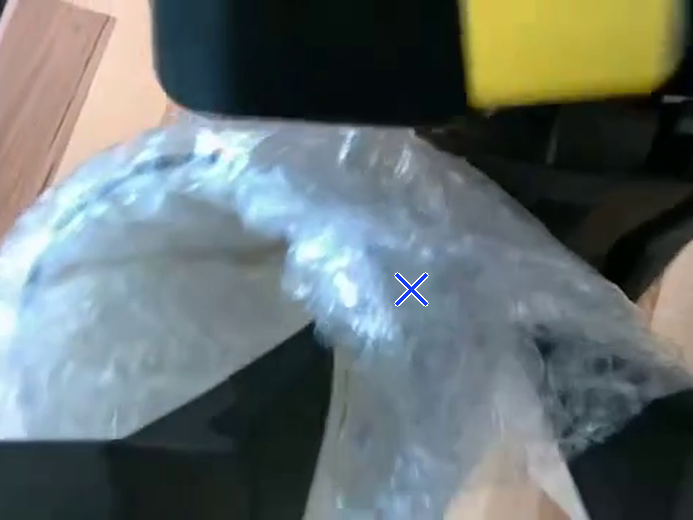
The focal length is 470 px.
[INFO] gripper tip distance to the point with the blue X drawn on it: 0.024 metres
